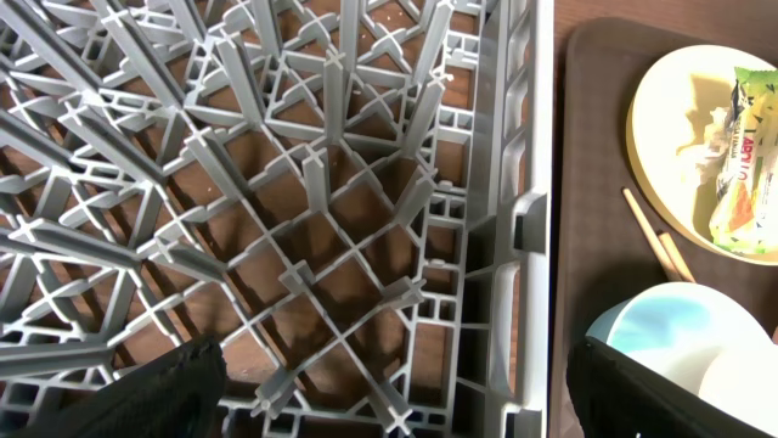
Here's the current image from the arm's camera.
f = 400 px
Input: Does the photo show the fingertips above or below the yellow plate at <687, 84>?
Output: below
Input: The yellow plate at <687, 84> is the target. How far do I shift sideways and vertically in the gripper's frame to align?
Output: right: 24.7 cm, up: 3.0 cm
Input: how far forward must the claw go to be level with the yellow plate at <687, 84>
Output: 27.4 cm
